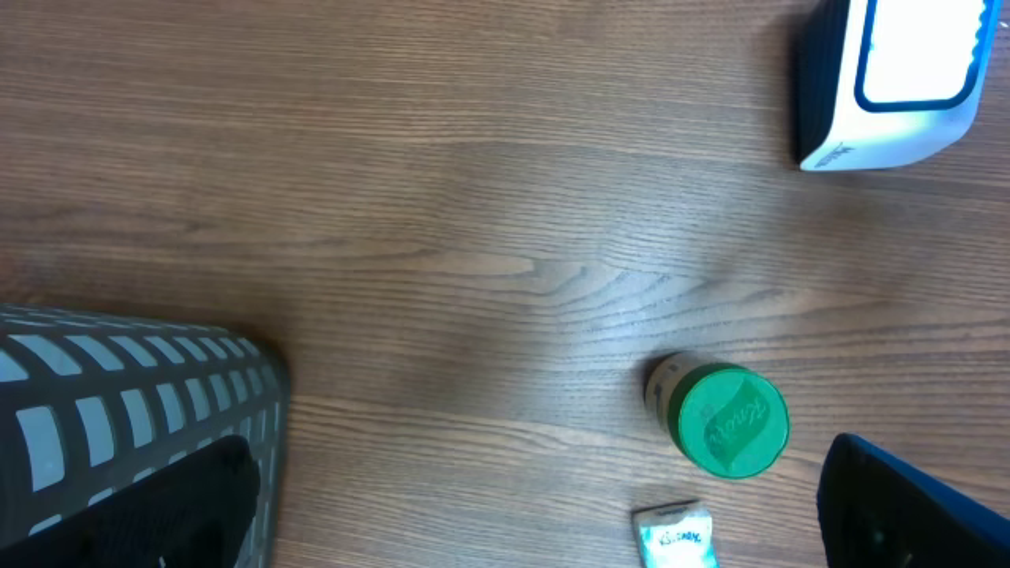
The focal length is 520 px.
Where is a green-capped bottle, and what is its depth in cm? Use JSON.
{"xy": [717, 404], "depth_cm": 29.8}
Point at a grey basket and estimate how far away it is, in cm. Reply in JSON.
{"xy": [128, 388], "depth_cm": 20.0}
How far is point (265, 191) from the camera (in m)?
0.397
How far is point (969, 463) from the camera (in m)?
0.374
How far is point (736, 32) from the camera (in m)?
0.386
